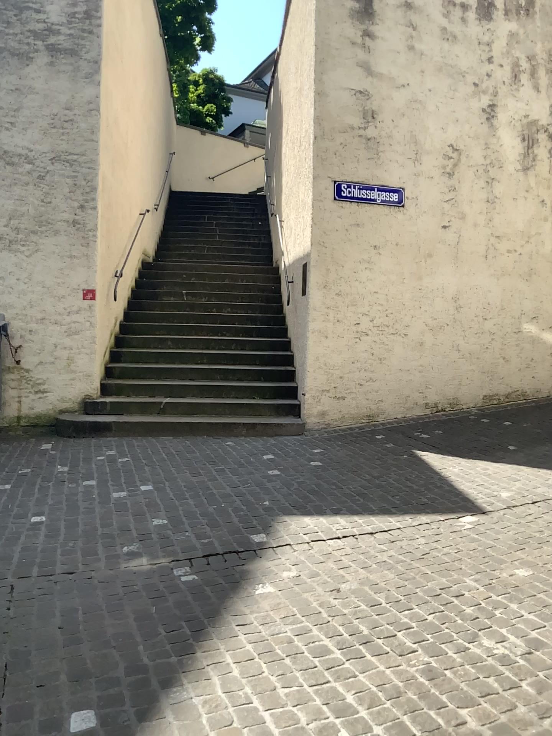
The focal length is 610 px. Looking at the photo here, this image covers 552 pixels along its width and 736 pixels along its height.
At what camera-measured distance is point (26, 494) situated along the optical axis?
15.3 feet

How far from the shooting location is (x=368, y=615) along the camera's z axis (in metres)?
2.83

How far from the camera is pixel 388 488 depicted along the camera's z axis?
15.8 feet

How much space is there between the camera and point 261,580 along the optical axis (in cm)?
325

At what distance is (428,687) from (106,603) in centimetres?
157

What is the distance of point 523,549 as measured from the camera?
3.60m

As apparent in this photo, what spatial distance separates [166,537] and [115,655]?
139cm

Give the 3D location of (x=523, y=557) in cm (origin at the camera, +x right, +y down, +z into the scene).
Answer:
(139, 108, 346)

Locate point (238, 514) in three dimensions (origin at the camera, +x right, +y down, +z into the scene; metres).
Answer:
(-0.27, 1.05, 4.34)

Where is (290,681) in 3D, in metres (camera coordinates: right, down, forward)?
(0.05, 1.19, 2.31)

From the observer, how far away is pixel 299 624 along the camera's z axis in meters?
2.77

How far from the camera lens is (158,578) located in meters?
3.30

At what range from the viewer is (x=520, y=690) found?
7.47 ft

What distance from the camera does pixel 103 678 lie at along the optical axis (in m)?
2.35
